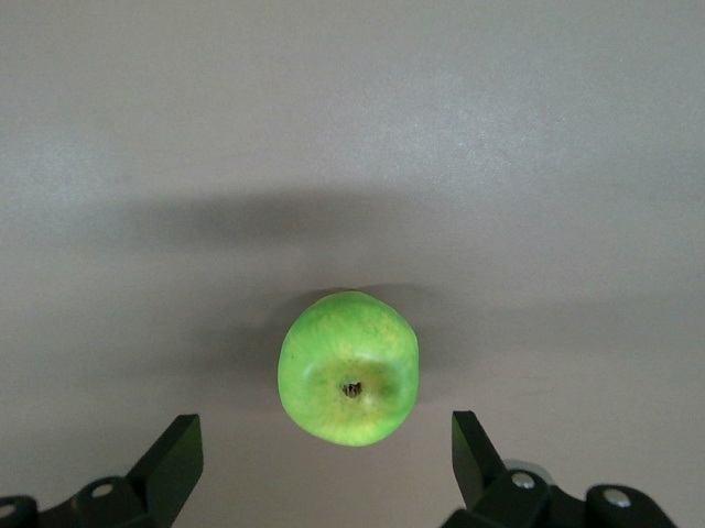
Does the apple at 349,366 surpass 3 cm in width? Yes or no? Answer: yes
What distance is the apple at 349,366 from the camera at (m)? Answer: around 0.209 m
